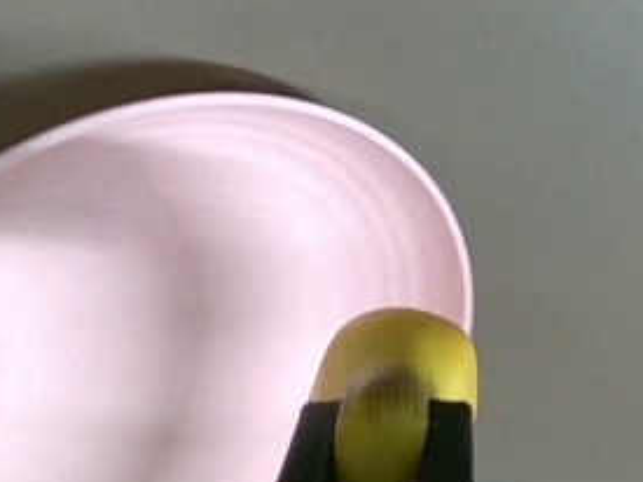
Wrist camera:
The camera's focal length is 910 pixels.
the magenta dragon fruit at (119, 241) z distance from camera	Not in frame.
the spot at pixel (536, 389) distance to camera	0.386 m.
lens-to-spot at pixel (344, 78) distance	0.271 m.
